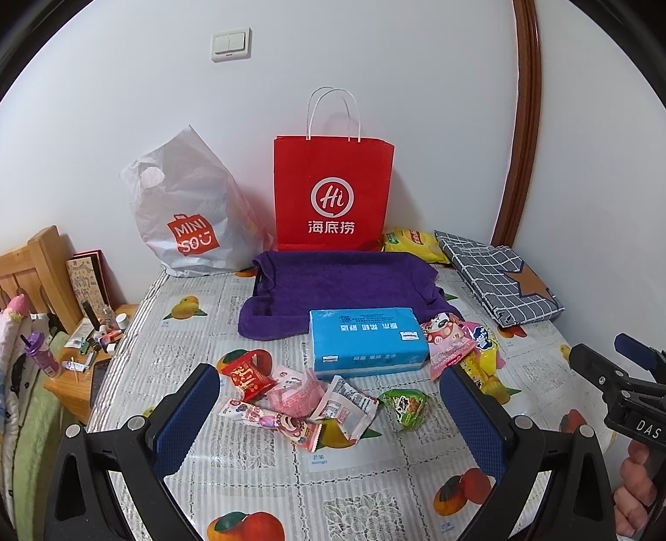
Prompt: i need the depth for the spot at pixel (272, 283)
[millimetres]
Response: I'd say 504 millimetres.

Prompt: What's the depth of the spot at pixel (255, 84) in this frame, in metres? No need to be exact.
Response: Maybe 0.47 metres.

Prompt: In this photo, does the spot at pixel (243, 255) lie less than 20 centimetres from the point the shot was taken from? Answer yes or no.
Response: no

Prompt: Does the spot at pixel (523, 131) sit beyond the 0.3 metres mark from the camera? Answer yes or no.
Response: yes

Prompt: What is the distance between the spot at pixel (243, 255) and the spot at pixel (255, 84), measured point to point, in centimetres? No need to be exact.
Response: Around 40 centimetres.

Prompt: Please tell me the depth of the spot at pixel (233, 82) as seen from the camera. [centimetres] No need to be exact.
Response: It's roughly 46 centimetres from the lens.

